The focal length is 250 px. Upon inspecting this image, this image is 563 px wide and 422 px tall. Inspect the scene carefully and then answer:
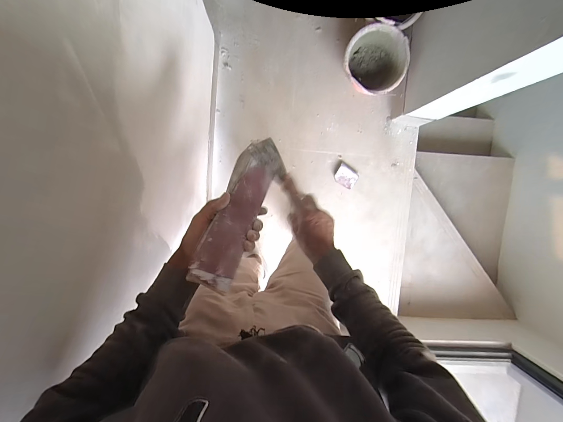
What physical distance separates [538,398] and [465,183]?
3.614ft

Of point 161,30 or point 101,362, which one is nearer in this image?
point 101,362

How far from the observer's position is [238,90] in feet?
3.66

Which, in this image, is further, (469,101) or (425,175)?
(425,175)

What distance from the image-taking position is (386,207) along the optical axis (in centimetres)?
119.7

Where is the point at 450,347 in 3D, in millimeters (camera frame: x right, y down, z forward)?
(838, 674, 1259)

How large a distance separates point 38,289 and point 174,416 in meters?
0.23

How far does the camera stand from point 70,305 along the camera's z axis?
328 millimetres

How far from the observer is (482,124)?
1.63 meters

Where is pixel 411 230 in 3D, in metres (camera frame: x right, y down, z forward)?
(0.708, 0.106, 1.380)

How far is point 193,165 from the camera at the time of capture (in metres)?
0.83

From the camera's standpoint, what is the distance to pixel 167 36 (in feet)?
1.80

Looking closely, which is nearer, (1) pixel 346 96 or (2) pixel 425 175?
(1) pixel 346 96

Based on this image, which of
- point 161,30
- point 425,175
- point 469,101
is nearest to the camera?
point 161,30

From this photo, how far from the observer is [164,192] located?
0.60 m

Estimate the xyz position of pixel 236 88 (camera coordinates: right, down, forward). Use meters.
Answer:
(-0.199, -0.536, 1.115)

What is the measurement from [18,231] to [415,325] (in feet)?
5.58

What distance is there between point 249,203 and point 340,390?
0.28m

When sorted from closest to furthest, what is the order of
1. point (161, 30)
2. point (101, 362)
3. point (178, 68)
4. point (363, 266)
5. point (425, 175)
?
1. point (101, 362)
2. point (161, 30)
3. point (178, 68)
4. point (363, 266)
5. point (425, 175)

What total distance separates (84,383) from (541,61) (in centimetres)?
113.6

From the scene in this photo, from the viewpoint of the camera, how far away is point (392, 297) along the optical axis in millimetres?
1233

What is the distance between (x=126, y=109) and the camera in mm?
418

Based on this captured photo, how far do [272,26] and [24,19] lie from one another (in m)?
1.03
